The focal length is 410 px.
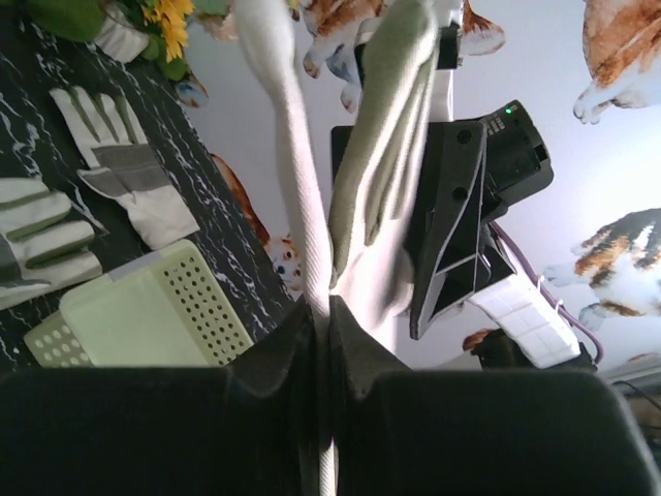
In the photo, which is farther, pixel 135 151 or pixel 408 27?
pixel 135 151

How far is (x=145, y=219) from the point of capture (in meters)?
0.582

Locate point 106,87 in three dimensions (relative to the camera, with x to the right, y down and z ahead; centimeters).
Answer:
(-34.6, -26.4, 64.2)

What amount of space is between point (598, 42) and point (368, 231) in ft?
2.422

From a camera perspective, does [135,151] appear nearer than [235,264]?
Yes

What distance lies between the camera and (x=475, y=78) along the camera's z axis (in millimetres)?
720

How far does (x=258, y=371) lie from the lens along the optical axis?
0.255ft

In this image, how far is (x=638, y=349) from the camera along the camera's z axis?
78.5 centimetres

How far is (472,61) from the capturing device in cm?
71.4

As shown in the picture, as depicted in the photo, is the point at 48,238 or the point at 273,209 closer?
the point at 48,238

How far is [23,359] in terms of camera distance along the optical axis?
385 millimetres

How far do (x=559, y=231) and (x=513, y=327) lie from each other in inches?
16.58

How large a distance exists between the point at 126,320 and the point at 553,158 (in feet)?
2.432

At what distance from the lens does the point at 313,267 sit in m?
0.122

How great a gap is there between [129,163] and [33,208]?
187 mm

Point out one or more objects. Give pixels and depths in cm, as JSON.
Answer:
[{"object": "storage basket", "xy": [155, 321], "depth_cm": 53.2}, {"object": "glove", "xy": [293, 155], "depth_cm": 11.8}]

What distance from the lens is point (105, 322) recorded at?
471 millimetres

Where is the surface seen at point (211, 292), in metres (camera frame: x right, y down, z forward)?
(-0.151, 0.056, 0.550)
